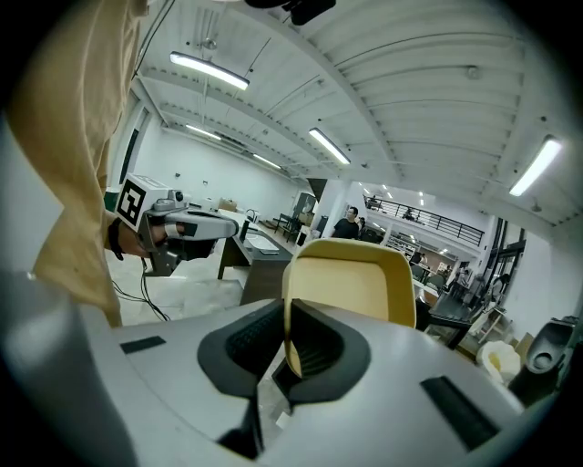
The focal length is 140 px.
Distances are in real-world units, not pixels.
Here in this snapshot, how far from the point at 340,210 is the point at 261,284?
11.587ft

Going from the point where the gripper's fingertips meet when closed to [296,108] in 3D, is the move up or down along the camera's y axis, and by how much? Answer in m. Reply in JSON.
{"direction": "up", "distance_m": 2.224}

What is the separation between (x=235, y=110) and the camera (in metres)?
2.435

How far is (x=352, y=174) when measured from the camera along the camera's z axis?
3.690 m

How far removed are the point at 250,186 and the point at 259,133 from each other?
8.198ft

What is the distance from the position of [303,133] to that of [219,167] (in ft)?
12.521

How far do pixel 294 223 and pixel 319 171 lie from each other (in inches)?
82.13

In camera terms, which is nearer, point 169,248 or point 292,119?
point 169,248

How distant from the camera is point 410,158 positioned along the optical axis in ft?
6.247

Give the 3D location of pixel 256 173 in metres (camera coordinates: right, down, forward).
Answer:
(-1.484, -2.467, 5.507)

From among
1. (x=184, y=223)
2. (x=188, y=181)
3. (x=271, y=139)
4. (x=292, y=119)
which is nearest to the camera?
(x=184, y=223)

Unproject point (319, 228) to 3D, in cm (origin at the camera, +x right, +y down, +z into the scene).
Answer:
(95.6, -11.5, 465.8)

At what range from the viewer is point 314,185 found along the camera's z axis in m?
5.205

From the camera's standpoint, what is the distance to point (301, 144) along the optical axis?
310.9cm

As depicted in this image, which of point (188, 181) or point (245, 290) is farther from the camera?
point (188, 181)

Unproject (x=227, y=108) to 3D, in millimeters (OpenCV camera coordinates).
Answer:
(-1492, -2861, 2401)

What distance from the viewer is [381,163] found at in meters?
2.617

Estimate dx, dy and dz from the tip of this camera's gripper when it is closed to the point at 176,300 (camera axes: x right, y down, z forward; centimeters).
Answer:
(-113.5, 62.9, 94.1)

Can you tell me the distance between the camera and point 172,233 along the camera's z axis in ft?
0.524

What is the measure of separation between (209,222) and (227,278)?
1.893m

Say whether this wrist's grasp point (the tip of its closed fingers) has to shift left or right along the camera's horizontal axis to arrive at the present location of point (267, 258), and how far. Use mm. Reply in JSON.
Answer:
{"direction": "left", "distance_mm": 185}

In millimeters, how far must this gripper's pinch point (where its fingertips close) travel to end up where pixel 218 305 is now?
1575

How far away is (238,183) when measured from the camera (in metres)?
5.375

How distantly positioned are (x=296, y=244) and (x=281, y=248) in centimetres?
307.8

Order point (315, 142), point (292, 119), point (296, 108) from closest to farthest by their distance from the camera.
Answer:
point (296, 108) < point (292, 119) < point (315, 142)

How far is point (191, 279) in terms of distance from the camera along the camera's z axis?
4.687ft

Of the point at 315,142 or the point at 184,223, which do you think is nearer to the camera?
the point at 184,223
